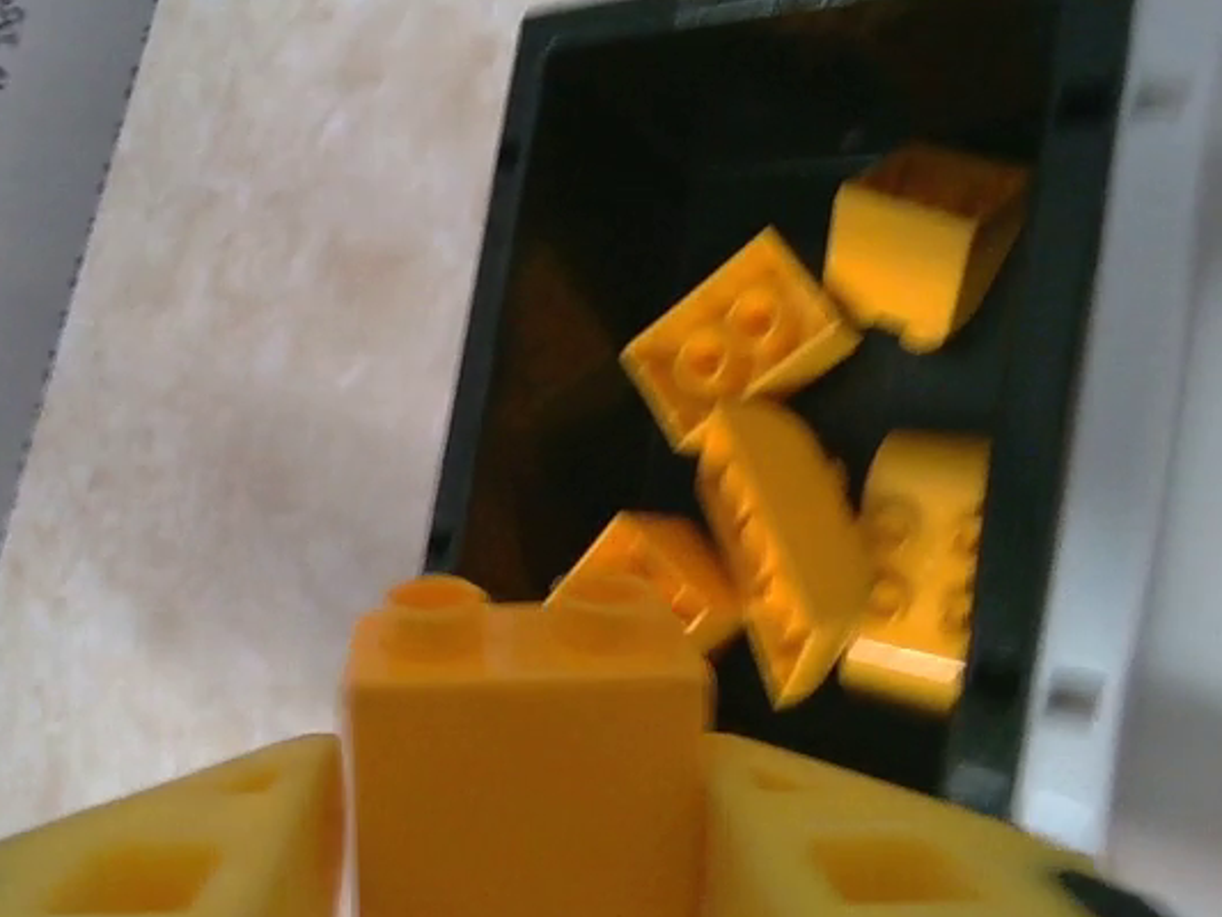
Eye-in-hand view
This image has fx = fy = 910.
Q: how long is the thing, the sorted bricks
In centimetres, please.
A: Roughly 5.1 cm
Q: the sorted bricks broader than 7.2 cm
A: Nope
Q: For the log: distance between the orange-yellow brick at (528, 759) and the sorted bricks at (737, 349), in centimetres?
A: Roughly 16.7 cm
